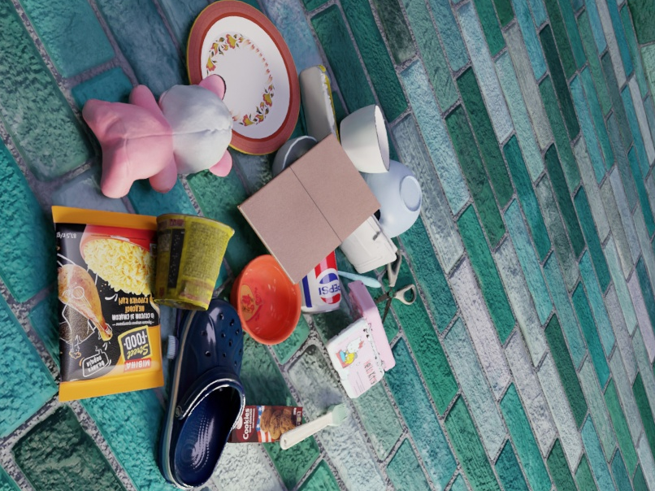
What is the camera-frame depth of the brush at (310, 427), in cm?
114.4
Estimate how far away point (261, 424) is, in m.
1.061
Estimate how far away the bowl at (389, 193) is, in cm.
134.2
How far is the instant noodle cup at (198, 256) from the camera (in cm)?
94.6
